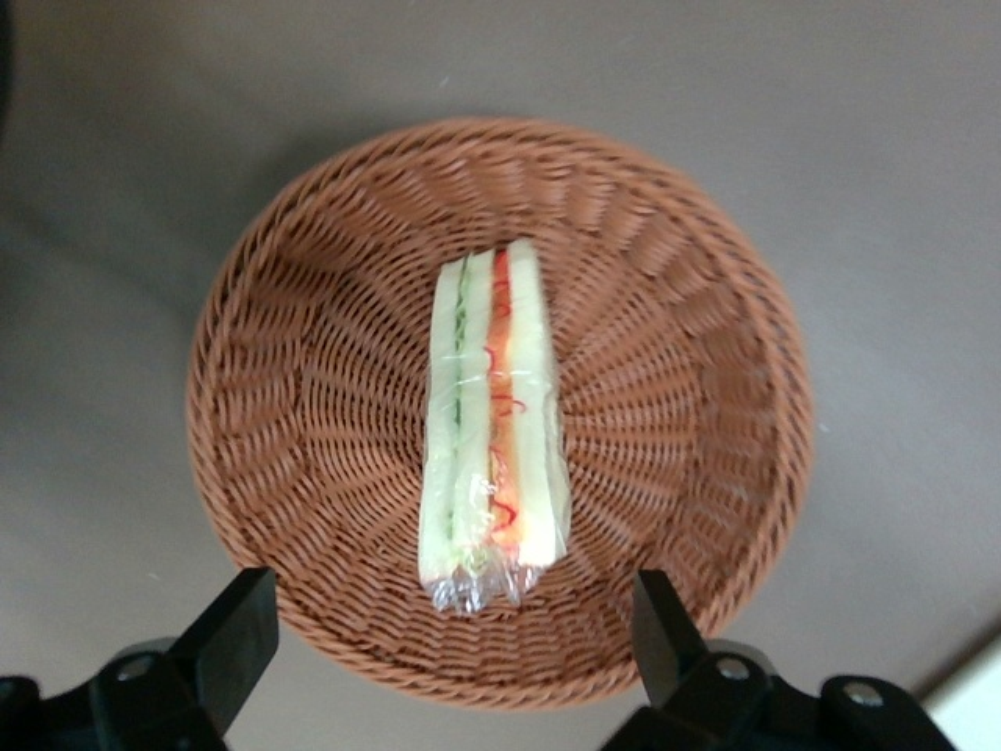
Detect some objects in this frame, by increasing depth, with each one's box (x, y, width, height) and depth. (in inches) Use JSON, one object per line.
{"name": "wrapped sandwich", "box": [419, 241, 150, 372], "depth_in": 8.7}
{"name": "brown wicker basket", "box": [188, 119, 624, 590], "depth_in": 12.2}

